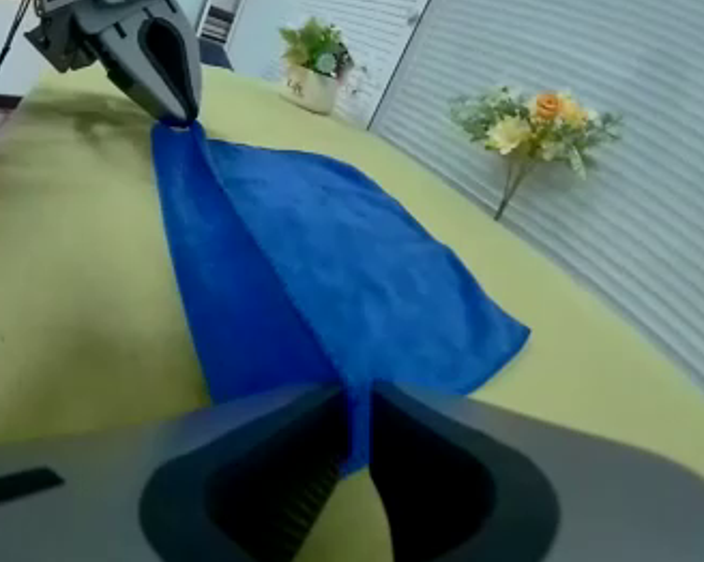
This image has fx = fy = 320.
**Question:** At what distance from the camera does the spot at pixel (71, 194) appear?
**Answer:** Looks like 5.8 inches.

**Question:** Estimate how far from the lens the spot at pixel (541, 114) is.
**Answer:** 13.8 inches or so.

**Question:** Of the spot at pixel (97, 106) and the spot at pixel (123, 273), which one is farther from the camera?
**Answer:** The spot at pixel (97, 106) sits farther back.

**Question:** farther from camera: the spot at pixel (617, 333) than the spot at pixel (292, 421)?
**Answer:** Yes

